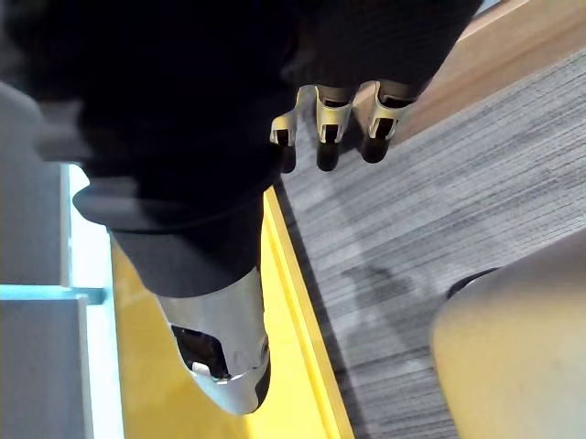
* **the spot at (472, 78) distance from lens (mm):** 507
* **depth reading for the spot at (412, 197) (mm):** 593
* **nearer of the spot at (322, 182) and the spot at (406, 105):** spot at (406, 105)
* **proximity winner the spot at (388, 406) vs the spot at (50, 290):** spot at (388, 406)
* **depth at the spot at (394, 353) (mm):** 555
